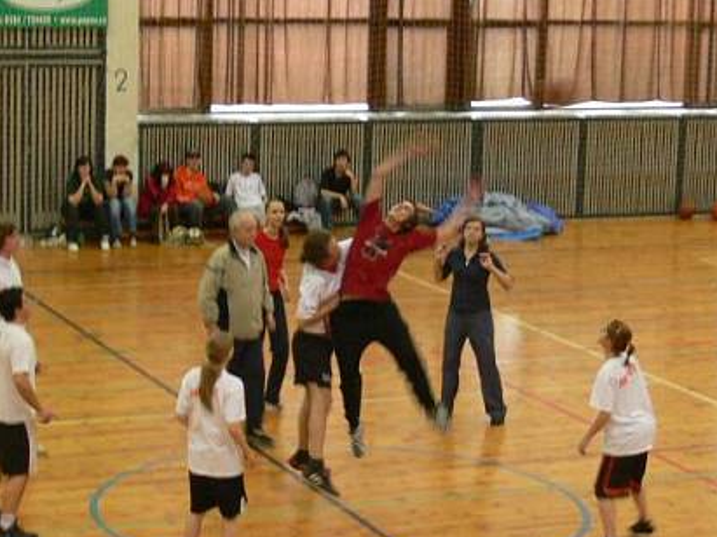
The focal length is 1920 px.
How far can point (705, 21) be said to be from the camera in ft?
95.8

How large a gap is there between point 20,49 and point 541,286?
24.9 ft

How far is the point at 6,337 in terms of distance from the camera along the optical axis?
12079 mm

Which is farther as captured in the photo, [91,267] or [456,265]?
[91,267]

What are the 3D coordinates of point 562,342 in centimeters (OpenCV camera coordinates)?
(208, 75, 1955)

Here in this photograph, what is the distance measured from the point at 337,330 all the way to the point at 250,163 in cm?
1135

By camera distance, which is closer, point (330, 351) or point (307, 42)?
point (330, 351)

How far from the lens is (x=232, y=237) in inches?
547

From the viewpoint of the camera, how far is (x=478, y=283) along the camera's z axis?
15.7 meters

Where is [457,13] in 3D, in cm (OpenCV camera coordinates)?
(143, -368, 2767)

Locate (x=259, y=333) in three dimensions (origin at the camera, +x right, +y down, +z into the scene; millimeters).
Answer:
(-729, 480, 14086)

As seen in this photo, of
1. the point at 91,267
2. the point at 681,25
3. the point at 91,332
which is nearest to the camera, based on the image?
the point at 91,332

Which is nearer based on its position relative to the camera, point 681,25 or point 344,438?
point 344,438

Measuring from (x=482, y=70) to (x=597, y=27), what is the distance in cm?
192

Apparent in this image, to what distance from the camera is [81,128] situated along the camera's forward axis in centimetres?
2549

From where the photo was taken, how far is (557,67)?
28.4 meters

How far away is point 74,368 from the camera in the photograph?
17860mm

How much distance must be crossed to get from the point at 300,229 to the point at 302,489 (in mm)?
12369

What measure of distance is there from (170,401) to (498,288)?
22.0 ft

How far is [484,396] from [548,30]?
512 inches

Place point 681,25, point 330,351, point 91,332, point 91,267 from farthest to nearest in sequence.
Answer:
point 681,25 → point 91,267 → point 91,332 → point 330,351

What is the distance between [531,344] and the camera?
19420mm

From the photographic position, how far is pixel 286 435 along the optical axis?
15.5m
